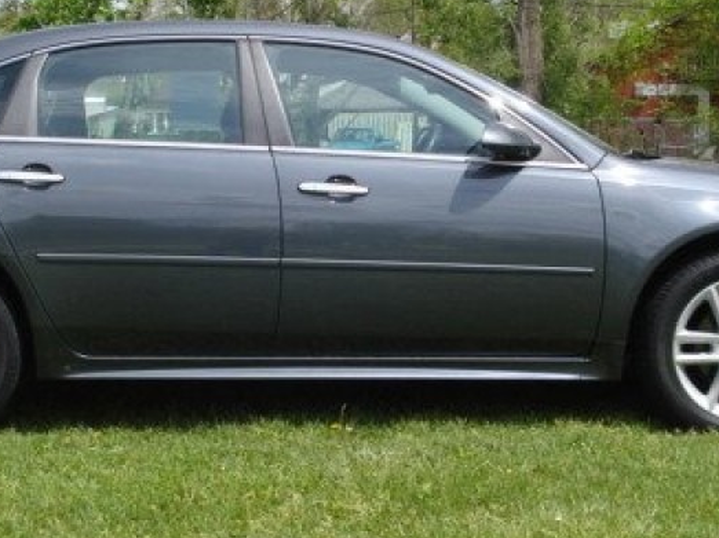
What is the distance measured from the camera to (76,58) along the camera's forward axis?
5146 mm

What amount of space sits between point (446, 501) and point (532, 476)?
40cm

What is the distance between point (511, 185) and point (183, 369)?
53.0 inches

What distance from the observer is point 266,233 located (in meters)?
4.94

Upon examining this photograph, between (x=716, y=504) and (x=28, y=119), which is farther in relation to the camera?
(x=28, y=119)

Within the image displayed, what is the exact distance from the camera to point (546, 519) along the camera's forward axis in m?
3.97

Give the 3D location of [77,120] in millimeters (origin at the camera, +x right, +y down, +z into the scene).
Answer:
(-1021, -539, 5053)

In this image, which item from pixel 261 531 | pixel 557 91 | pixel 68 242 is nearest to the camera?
pixel 261 531

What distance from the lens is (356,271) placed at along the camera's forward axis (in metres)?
4.97

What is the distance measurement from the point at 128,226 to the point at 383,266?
90cm

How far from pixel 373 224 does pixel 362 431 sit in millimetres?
740

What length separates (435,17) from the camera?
2491 cm

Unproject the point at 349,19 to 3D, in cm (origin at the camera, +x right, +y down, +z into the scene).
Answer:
(-19, -453, 2558)

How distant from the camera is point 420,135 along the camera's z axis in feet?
16.9

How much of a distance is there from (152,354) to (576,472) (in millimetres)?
1557

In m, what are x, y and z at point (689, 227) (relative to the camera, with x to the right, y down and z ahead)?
(1.17, -0.15, 5.11)

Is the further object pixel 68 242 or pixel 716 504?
pixel 68 242

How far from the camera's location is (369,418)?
17.3 feet

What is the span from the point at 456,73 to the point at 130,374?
1.63m

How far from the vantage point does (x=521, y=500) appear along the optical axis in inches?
164

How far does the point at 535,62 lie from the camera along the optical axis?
26.0m

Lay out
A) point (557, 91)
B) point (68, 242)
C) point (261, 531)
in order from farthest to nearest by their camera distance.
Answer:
point (557, 91) → point (68, 242) → point (261, 531)

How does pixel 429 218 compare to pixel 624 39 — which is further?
pixel 624 39
